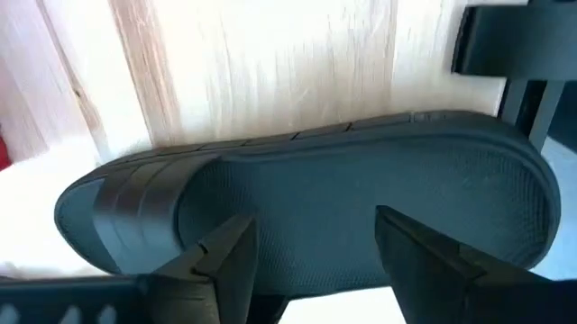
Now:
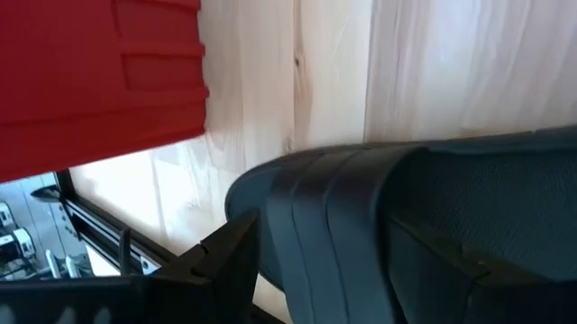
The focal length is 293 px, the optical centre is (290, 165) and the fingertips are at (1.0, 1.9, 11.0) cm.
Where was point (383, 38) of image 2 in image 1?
[140, 72]
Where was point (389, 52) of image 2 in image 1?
[149, 83]
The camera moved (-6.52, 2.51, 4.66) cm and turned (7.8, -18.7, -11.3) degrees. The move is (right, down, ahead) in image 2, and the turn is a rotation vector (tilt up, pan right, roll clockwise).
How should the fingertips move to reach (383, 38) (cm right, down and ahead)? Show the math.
Same point in image 1: (140, 72)
Lens distortion: small
Corrected for the turn = (140, 72) rotated by (-7.8, 18.7, 11.3) degrees = (263, 106)
Shift in x = 263 - 383 = -120 px
Pixels from centre = 263 - 290 = -27 px
Depth = (focal length * move right - pixels from centre * move ahead) / shift = (293 * (-6.52) - (-27) * 4.66) / (-120) = (-1910.36 - (-125.82)) / (-120) = -1784.54 / (-120) = 14.9 cm
Right of the camera = (x - centre x) * depth / focal length = (383 - 290) * 14.9 / 293 = 4.7 cm
Down from the camera = (y - centre y) * depth / focal length = (38 - 165) * 14.9 / 293 = -6.5 cm
Offset = (right, down, depth) - fingertips = (4.7, -6.5, 14.9) - (1.0, 1.9, 11.0) = (3.7, -8.4, 3.9) cm
Is that point where the fingertips would close? no
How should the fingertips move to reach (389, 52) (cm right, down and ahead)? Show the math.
Same point in image 1: (149, 83)
Lens distortion: small
Corrected for the turn = (149, 83) rotated by (-7.8, 18.7, 11.3) degrees = (269, 116)
Shift in x = 269 - 389 = -120 px
Pixels from centre = 269 - 290 = -21 px
Depth = (focal length * move right - pixels from centre * move ahead) / shift = (293 * (-6.52) - (-21) * 4.66) / (-120) = (-1910.36 - (-97.86)) / (-120) = -1812.5 / (-120) = 15.1 cm
Right of the camera = (x - centre x) * depth / focal length = (389 - 290) * 15.1 / 293 = 5.1 cm
Down from the camera = (y - centre y) * depth / focal length = (52 - 165) * 15.1 / 293 = -5.8 cm
Offset = (right, down, depth) - fingertips = (5.1, -5.8, 15.1) - (1.0, 1.9, 11.0) = (4.1, -7.7, 4.1) cm
Is that point where the fingertips would close? no
